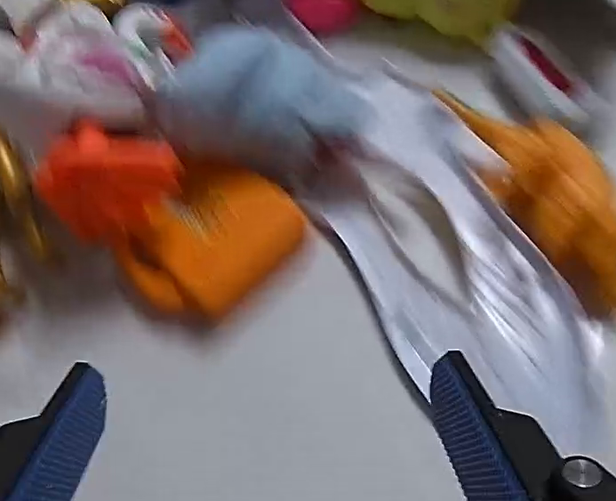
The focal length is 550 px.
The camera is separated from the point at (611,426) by 180mm.
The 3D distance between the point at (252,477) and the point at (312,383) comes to 44mm.
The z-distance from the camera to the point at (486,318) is 205mm.
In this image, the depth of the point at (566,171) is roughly 185mm.
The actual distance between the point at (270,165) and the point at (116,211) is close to 67mm.
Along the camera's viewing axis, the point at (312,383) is 212mm out.
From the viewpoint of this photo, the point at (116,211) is 203mm away.
